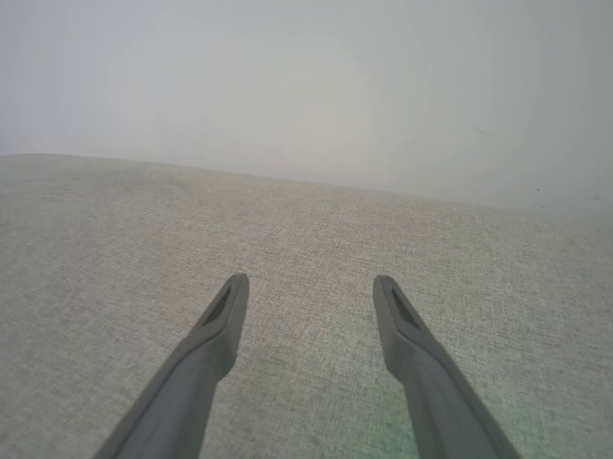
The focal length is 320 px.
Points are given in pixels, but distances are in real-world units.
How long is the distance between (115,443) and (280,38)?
41.7 cm

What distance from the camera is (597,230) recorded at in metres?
0.222

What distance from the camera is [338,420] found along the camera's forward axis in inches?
4.69

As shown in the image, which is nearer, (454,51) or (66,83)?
(454,51)

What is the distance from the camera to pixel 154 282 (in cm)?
18.2

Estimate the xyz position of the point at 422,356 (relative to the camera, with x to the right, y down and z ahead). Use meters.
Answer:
(0.027, 0.030, 0.074)

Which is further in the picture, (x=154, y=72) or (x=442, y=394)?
(x=154, y=72)

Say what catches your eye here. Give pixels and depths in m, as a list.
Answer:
- pale wall (307, 83): 0.395 m

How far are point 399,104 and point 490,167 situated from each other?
0.452ft

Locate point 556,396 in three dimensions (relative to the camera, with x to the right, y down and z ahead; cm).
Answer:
(10.0, 6.7, 12.3)

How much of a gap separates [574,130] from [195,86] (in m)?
0.472

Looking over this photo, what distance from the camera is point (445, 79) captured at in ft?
1.146

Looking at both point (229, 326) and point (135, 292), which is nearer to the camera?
point (229, 326)

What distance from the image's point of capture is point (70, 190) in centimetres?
29.3

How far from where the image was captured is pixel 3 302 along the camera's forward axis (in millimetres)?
172

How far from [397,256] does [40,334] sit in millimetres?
198

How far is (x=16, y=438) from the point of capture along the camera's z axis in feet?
0.385

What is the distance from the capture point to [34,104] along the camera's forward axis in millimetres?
557
